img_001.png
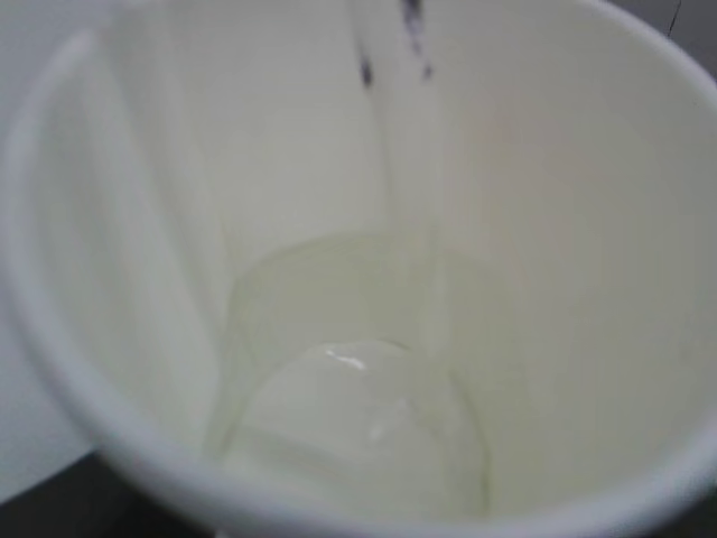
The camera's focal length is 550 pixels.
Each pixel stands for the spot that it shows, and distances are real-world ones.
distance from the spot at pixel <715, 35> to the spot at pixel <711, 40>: 0.5 cm
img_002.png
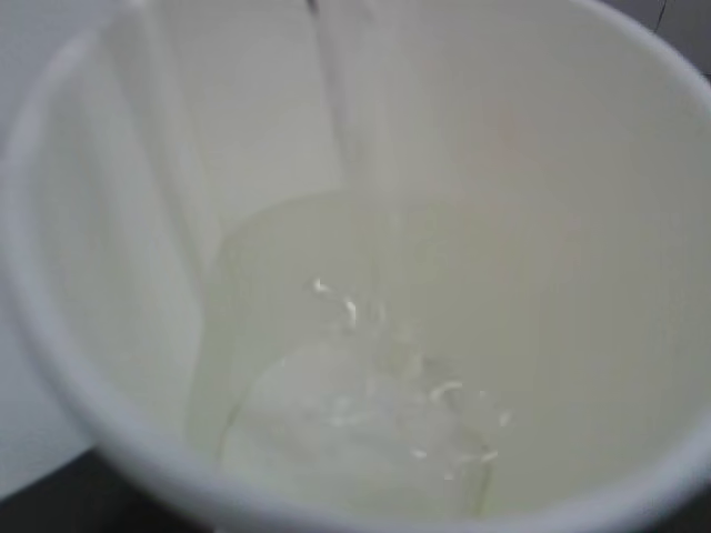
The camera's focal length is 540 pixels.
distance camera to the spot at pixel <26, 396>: 29.3 cm
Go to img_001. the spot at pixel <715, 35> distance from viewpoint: 57.7 cm
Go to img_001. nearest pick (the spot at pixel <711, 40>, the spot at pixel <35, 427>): the spot at pixel <35, 427>
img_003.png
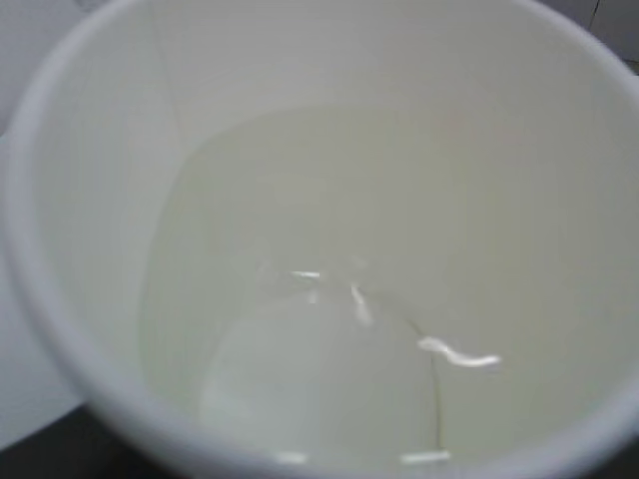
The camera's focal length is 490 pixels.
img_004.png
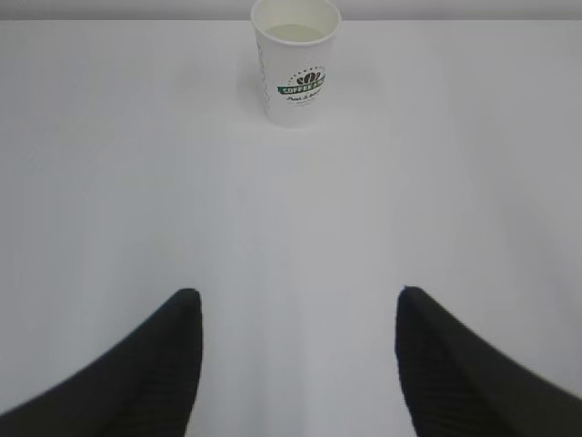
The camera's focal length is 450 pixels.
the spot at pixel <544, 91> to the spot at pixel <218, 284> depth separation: 17.1 cm
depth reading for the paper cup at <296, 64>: 42.1 cm
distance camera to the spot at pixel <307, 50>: 40.9 cm
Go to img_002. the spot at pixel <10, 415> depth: 28.4 cm
